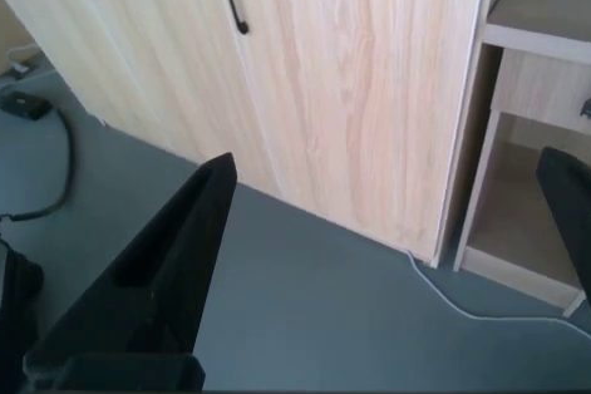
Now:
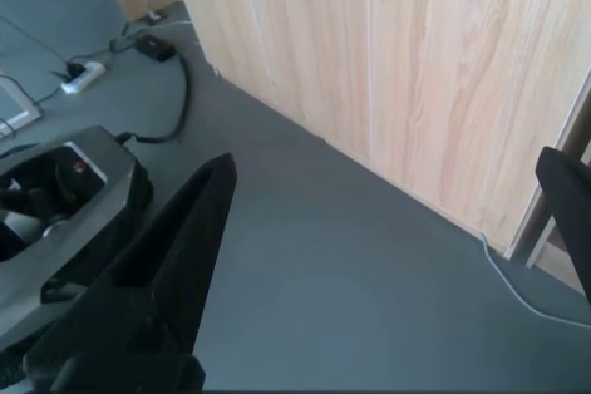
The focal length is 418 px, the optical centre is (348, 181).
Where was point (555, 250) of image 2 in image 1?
[477, 252]
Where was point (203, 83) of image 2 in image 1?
[89, 137]
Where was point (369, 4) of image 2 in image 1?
[237, 40]
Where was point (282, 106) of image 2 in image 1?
[179, 150]
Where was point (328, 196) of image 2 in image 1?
[244, 238]
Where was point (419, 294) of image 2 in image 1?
[354, 324]
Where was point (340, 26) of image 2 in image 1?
[215, 65]
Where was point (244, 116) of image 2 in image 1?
[140, 166]
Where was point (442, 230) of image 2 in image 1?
[367, 250]
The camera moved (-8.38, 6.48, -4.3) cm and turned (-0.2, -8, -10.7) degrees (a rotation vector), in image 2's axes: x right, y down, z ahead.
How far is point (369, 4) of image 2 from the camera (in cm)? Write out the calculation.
Match in image 1: (237, 40)
Lens distortion: small
With the camera's turn undone = (237, 40) rotated by (0.2, 8, 10.7) degrees = (325, 29)
Disparity in x = 325 − 369 = -44 px
Pixels from centre = 325 − 348 = -23 px
Depth = (focal length × move right − pixels from centre × move ahead) / disparity = (418 × (-8.38) − (-23) × (-4.3)) / (-44) = (-3502.84 − 98.9) / (-44) = -3601.74 / (-44) = 81.9 cm
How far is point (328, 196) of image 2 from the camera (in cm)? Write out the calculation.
Match in image 1: (244, 238)
Lens distortion: small
With the camera's turn undone = (244, 238) rotated by (0.2, 8, 10.7) degrees = (296, 221)
Disparity in x = 296 − 328 = -32 px
Pixels from centre = 296 − 348 = -52 px
Depth = (focal length × move right − pixels from centre × move ahead) / disparity = (418 × (-8.38) − (-52) × (-4.3)) / (-32) = (-3502.84 − 223.6) / (-32) = -3726.44 / (-32) = 116.5 cm
